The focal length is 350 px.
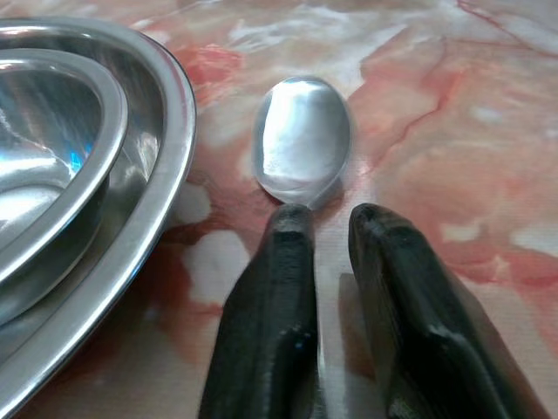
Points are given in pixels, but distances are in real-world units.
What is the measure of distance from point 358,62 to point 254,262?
0.165 meters

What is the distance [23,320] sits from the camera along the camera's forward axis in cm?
9.9

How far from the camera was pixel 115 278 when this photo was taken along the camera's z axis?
0.071m

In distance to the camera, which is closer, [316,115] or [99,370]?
[99,370]

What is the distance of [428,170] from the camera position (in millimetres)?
141

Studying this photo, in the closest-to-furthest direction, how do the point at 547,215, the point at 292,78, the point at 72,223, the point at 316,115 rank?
the point at 72,223, the point at 547,215, the point at 316,115, the point at 292,78

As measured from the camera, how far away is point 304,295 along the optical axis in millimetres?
61

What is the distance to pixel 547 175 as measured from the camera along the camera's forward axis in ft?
0.444

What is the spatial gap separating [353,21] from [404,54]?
54mm

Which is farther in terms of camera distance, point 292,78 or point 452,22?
point 452,22

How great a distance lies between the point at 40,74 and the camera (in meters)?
0.129

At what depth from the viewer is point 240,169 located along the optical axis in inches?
5.70

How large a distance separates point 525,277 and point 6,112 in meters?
0.191

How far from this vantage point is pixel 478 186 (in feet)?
0.438

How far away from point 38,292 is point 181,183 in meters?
0.052

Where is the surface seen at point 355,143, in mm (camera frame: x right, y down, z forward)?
(33, -26, 152)

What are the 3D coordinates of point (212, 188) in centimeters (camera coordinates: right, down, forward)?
(-2.7, -0.6, 13.9)

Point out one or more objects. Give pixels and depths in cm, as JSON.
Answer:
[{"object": "steel spoon", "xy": [301, 140], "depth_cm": 14.8}]
